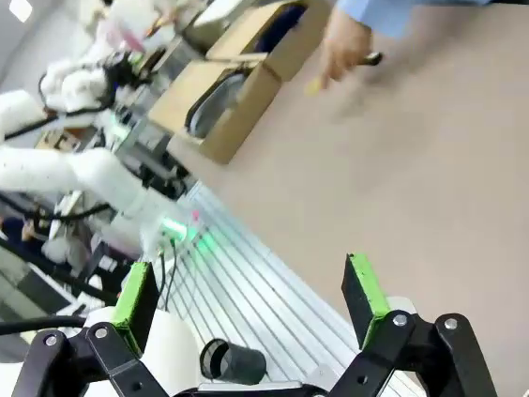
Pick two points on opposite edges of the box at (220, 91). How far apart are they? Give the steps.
True size ~ 25.1 cm
Opposite edges: (187, 140), (241, 62)
Size in the image = sqrt((241 - 187)**2 + (140 - 62)**2) = 95 px
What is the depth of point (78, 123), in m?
1.038
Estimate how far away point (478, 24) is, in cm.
44.1
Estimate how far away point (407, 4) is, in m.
0.444
